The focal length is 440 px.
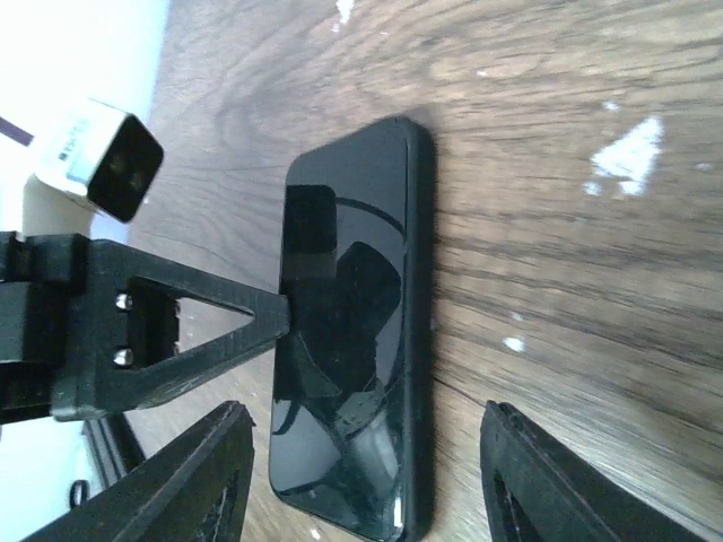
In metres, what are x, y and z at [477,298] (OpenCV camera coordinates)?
(0.038, 0.009, 0.141)

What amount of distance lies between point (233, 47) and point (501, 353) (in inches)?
11.70

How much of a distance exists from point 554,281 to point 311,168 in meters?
0.115

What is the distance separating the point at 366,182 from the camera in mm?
165

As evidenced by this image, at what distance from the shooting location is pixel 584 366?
11.3 cm

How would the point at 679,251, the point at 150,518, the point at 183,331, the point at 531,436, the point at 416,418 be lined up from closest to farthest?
the point at 150,518 < the point at 531,436 < the point at 679,251 < the point at 416,418 < the point at 183,331

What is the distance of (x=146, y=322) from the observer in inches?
6.90

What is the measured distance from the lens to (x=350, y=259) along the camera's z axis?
0.166 meters

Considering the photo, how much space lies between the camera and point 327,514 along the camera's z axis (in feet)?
0.531

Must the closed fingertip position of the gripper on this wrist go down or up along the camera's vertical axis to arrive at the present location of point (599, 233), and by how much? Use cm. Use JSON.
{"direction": "up", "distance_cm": 4.4}

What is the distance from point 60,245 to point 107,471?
394mm

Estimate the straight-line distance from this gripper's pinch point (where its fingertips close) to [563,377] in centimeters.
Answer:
5.8

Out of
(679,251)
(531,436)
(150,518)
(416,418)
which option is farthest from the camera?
(416,418)

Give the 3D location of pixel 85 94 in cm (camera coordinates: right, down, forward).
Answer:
(-31.0, -20.0, 49.3)

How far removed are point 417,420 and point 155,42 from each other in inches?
22.40

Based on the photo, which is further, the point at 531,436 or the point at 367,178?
the point at 367,178

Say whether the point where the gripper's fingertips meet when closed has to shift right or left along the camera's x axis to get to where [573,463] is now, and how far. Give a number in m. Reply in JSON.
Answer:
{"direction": "right", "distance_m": 0.031}

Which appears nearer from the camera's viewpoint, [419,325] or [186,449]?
[186,449]

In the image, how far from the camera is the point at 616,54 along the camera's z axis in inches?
4.57

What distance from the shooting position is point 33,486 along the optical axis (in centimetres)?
55.3

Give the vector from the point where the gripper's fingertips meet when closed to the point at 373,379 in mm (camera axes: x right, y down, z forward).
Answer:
(3, 3, 58)

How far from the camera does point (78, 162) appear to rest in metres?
0.178

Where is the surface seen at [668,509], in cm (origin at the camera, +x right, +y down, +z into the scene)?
(6.9, 5.3, 9.7)

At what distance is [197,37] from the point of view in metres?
0.384

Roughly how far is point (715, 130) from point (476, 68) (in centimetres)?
7.6

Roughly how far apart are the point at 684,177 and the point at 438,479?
0.364 ft

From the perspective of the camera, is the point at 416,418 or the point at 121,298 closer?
the point at 416,418
